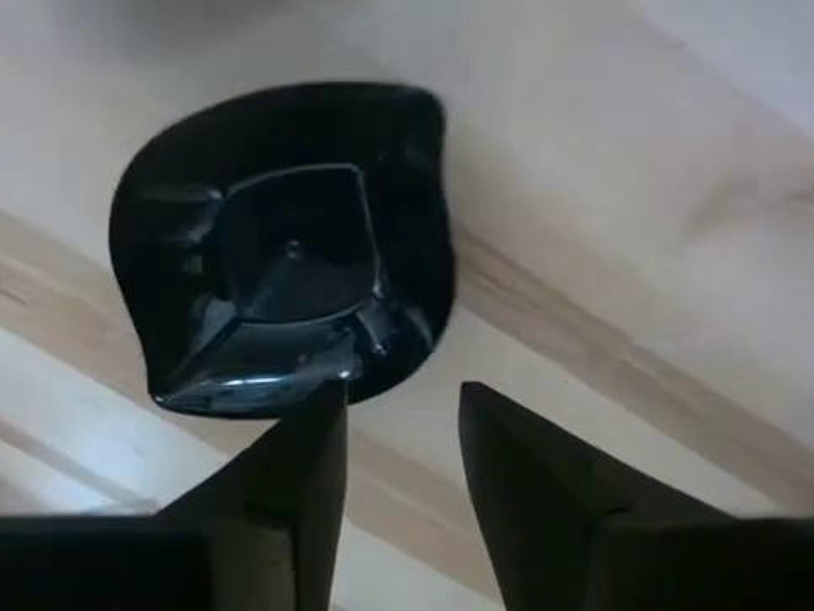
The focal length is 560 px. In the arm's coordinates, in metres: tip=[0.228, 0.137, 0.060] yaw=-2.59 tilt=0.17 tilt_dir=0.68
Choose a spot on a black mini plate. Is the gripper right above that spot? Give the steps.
Black mini plate: pixel (280, 252)
Where the gripper would land: (418, 323)
Gap right in the picture ≈ -0.034 m
Gap up in the picture ≈ 0.019 m
Picture right, in the arm's axes = (cos(yaw), sin(yaw)) = (cos(-2.59), sin(-2.59)) = (-0.852, -0.524)
Picture up, in the arm's axes = (-sin(yaw), cos(yaw)) = (0.524, -0.852)
Move = gap right · picture right + gap up · picture up = -0.034 · (-0.852, -0.524) + 0.019 · (0.524, -0.852) = (0.039, 0.002) m
Goal = tip + move = (0.228, 0.137) + (0.039, 0.002) = (0.267, 0.139) m
Length of the move = √(0.039² + 0.002²) = 0.039 m
Lined up (within 0.02 m)? 0.039 ≥ 0.02, so no
